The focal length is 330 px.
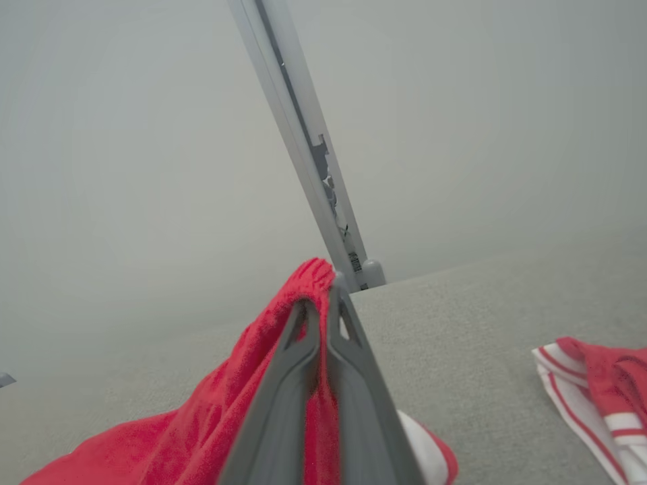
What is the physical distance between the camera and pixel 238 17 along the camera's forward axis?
49.8 cm

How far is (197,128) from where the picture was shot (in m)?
0.566

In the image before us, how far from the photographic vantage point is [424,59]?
513mm

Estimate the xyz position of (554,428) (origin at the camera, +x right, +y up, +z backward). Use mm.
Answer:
(133, -107, -181)

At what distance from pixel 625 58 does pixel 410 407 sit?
601mm

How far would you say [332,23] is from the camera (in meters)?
0.502

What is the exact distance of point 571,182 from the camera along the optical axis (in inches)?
22.71

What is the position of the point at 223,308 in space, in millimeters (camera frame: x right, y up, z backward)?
(-224, -148, -730)

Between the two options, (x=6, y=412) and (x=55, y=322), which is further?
(x=55, y=322)

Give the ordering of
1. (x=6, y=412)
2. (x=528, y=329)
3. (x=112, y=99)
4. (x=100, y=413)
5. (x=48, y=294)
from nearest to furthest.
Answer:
1. (x=528, y=329)
2. (x=100, y=413)
3. (x=6, y=412)
4. (x=112, y=99)
5. (x=48, y=294)

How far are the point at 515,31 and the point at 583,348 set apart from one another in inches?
19.23

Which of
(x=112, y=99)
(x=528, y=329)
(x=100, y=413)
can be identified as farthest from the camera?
(x=112, y=99)

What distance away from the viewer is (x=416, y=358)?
0.261m

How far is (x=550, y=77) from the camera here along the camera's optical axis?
1.671ft

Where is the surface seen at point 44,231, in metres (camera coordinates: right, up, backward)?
(-0.563, 0.023, -0.657)

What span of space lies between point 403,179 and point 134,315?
2.148 ft

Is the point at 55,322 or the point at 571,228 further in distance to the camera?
the point at 55,322

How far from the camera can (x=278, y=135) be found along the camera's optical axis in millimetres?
567

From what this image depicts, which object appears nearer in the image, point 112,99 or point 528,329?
point 528,329

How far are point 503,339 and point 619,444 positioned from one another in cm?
10.3

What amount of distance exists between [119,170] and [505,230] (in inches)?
28.11

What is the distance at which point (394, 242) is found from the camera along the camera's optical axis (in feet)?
2.147

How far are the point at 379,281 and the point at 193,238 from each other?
0.385 meters
